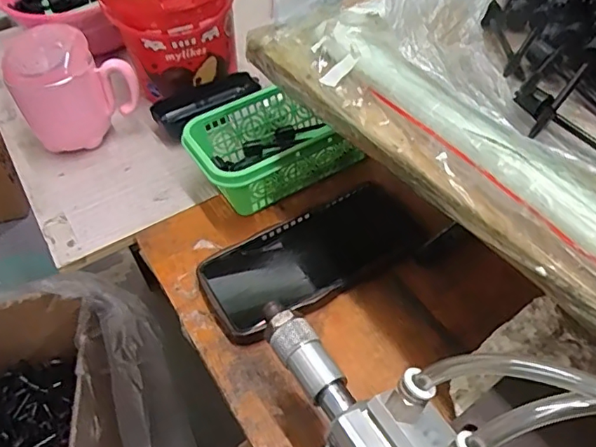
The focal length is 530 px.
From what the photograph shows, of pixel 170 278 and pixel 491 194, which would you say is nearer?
pixel 491 194

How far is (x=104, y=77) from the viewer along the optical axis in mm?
502

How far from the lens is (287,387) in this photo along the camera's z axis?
0.34 m

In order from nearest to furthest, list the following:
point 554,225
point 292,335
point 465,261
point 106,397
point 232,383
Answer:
point 554,225 → point 292,335 → point 232,383 → point 465,261 → point 106,397

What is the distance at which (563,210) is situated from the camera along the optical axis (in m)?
0.22

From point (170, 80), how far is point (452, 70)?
0.34 metres

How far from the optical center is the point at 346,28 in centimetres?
34.4

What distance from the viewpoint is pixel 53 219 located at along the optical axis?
465 millimetres

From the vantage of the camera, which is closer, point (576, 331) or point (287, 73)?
point (576, 331)

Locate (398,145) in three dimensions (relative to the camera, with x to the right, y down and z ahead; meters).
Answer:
(0.053, -0.041, 0.282)

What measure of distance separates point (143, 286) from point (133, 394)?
72.3 centimetres

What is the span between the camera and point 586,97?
285mm

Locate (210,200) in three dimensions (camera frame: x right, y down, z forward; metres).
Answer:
(-0.077, -0.021, 0.468)

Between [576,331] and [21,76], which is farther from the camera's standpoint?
[21,76]

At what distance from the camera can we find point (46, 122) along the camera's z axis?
0.52 metres

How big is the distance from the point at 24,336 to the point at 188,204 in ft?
1.64

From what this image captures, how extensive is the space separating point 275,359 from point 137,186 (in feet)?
0.73

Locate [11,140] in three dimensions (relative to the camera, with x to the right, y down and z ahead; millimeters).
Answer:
(-304, -88, 566)

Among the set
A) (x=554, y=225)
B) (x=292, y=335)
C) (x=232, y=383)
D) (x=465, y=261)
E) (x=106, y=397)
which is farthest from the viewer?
(x=106, y=397)

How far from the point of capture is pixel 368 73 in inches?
12.42

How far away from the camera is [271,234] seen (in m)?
0.46
